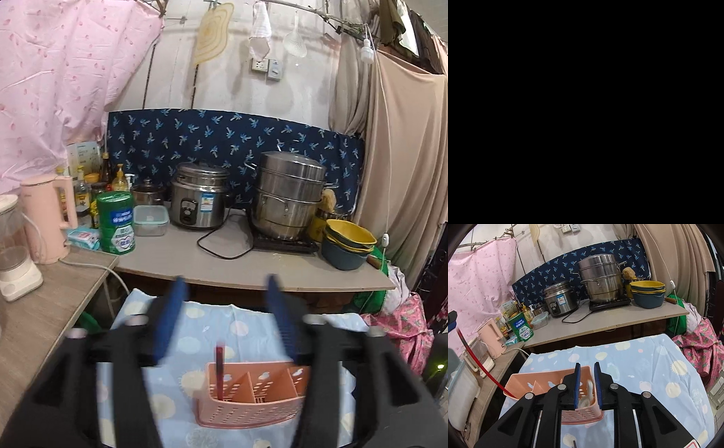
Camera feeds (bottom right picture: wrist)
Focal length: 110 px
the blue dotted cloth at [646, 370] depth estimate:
0.278 m.
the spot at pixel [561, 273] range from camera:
0.850 m.
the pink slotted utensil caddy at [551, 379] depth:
0.195 m.
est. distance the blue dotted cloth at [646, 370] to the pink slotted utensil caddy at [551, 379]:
0.264 m.
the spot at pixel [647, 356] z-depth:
0.321 m.
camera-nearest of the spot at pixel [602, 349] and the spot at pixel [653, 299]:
The spot at pixel [602, 349].
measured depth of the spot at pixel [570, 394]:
0.073 m.
